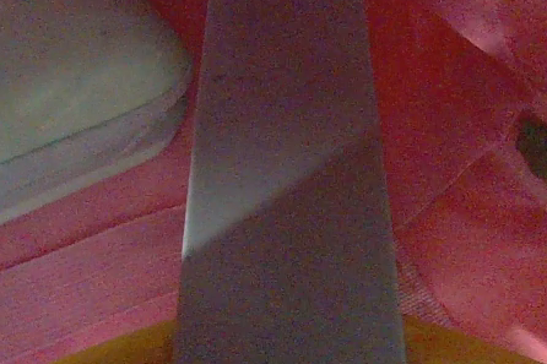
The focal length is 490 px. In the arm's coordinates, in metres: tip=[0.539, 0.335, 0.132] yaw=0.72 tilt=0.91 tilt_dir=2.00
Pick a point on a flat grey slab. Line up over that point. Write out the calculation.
Flat grey slab: at (287, 169)
Going straight down, the gripper lands at: (285, 339)
Offset right in the picture ≈ -0.005 m
Offset up in the picture ≈ 0.028 m
Picture right, in the arm's axes = (cos(yaw), sin(yaw)) = (cos(0.72), sin(0.72)) = (0.752, 0.659)
Picture up, in the arm's axes = (-sin(yaw), cos(yaw)) = (-0.659, 0.752)
Move = offset right × picture right + offset up × picture up = -0.005 × (0.752, 0.659) + 0.028 × (-0.659, 0.752) = (-0.022, 0.018) m
Target = tip + move = (0.539, 0.335) + (-0.022, 0.018) = (0.517, 0.353) m
Distance to move = √((-0.022)² + 0.018²) = 0.028 m
Lined up before the move (within 0.02 m)? 0.028 ≥ 0.02, so no
